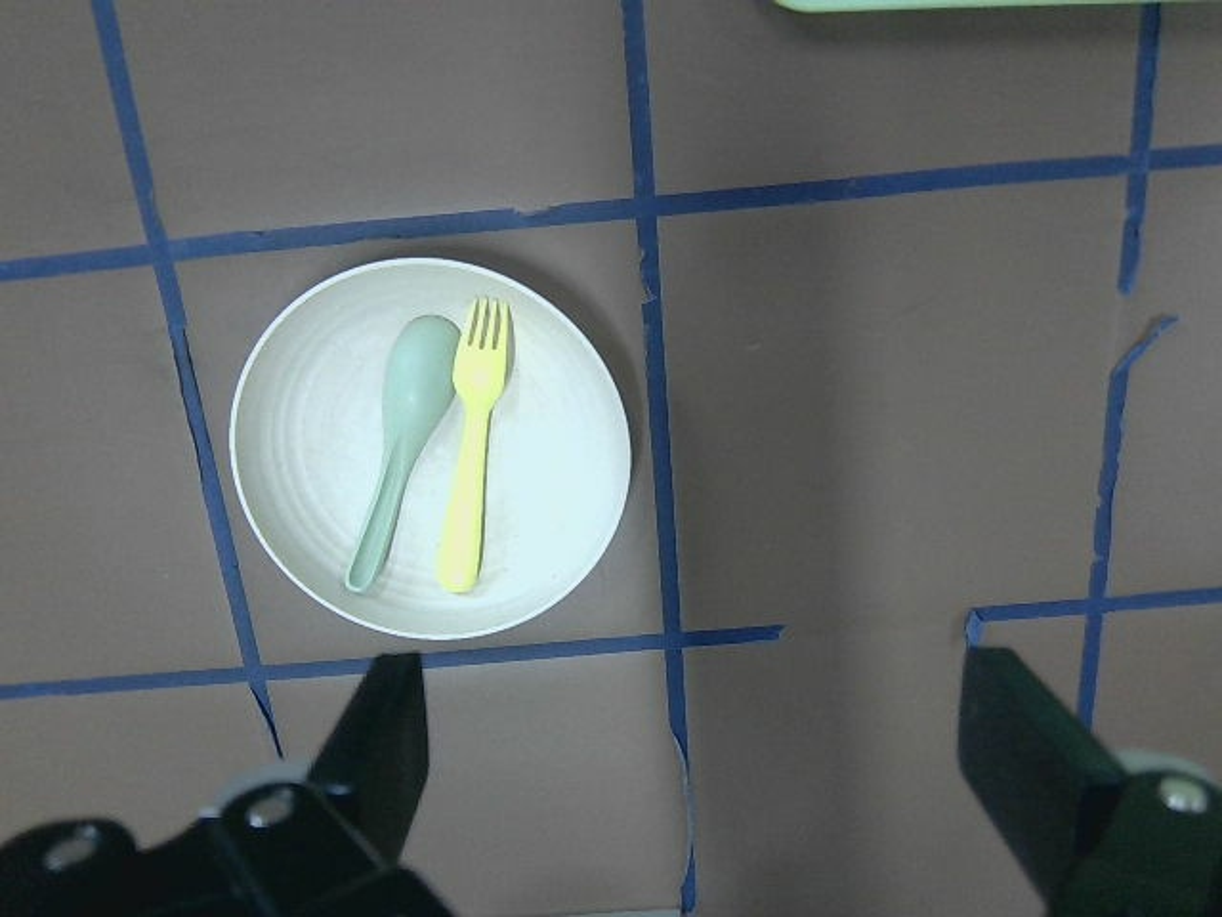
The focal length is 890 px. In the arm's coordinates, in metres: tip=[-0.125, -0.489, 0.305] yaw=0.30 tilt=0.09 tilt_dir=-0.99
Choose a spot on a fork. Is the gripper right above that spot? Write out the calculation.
Fork: at (482, 362)
Spot straight below the gripper: (647, 358)
Offset right in the picture ≈ -0.082 m
Offset up in the picture ≈ 0.003 m
Picture right, in the arm's axes = (cos(yaw), sin(yaw)) = (cos(0.30), sin(0.30)) = (0.955, 0.296)
Picture up, in the arm's axes = (-sin(yaw), cos(yaw)) = (-0.296, 0.955)
Move = offset right * picture right + offset up * picture up = -0.082 * (0.955, 0.296) + 0.003 * (-0.296, 0.955) = (-0.079, -0.021) m
Target = tip + move = (-0.125, -0.489) + (-0.079, -0.021) = (-0.204, -0.510) m
Length of the move = sqrt((-0.079)^2 + (-0.021)^2) = 0.082 m
Lined up (within 0.02 m)? 0.082 >= 0.02, so no
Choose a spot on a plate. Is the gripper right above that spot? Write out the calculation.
Plate: at (308, 402)
Spot straight below the gripper: (647, 358)
Offset right in the picture ≈ -0.174 m
Offset up in the picture ≈ -0.018 m
Picture right, in the arm's axes = (cos(yaw), sin(yaw)) = (cos(0.30), sin(0.30)) = (0.955, 0.296)
Picture up, in the arm's axes = (-sin(yaw), cos(yaw)) = (-0.296, 0.955)
Move = offset right * picture right + offset up * picture up = -0.174 * (0.955, 0.296) + (-0.018) * (-0.296, 0.955) = (-0.161, -0.069) m
Target = tip + move = (-0.125, -0.489) + (-0.161, -0.069) = (-0.286, -0.558) m
Length of the move = sqrt((-0.161)^2 + (-0.069)^2) = 0.175 m
Lined up (within 0.02 m)? 0.175 >= 0.02, so no
